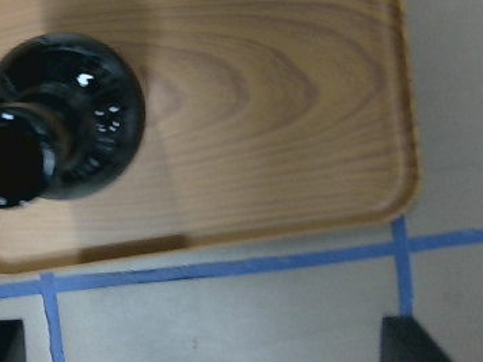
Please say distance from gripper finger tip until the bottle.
about 11.3 cm

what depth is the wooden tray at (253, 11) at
about 41.3 cm

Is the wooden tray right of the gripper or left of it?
right

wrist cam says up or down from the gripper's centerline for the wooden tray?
up

